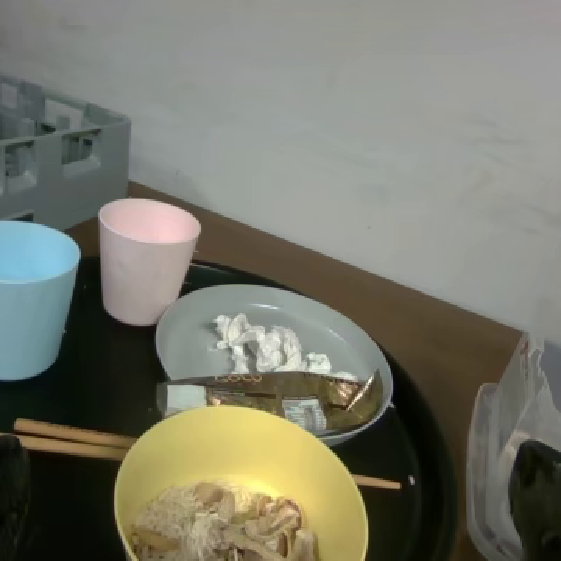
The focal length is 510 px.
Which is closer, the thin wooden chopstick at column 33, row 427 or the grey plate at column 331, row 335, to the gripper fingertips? thin wooden chopstick
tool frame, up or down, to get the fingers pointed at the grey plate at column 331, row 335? down
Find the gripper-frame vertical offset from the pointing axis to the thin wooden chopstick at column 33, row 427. down: 131 mm
